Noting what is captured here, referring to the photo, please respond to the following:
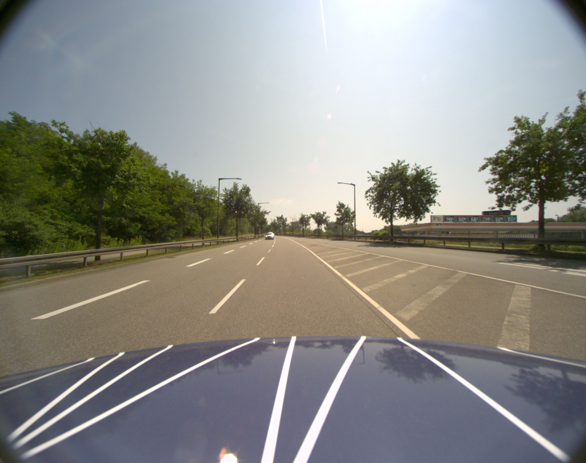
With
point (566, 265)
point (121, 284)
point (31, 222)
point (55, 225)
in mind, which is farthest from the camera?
point (55, 225)

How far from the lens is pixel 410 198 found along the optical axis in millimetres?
20808

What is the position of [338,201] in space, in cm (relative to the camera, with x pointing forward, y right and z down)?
(3559, 772, -554)

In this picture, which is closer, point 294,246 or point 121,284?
point 121,284

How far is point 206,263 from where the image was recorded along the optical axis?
11.7 m

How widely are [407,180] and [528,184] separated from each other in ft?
33.0

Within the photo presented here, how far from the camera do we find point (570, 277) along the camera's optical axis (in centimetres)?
642

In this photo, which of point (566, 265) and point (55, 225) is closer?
point (566, 265)

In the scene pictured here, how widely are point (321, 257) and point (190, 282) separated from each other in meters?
7.76

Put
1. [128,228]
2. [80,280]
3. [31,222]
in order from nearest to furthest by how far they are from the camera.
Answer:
[80,280] → [31,222] → [128,228]

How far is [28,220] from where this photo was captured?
11.3 m

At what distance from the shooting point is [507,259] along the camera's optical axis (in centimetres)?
1035

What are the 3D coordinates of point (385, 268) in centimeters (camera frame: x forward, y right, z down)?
(861, 383, 145)

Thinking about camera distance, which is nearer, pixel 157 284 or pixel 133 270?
pixel 157 284

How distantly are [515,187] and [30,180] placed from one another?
2962cm

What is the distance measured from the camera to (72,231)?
15965 mm

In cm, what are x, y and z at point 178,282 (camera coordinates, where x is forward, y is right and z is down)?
(739, -416, 175)

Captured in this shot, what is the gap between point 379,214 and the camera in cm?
2573

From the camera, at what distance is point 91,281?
7674mm

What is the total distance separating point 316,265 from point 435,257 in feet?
23.5

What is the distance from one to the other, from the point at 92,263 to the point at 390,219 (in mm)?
27517

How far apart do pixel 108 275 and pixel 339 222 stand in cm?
3280

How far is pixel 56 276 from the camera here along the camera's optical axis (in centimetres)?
797
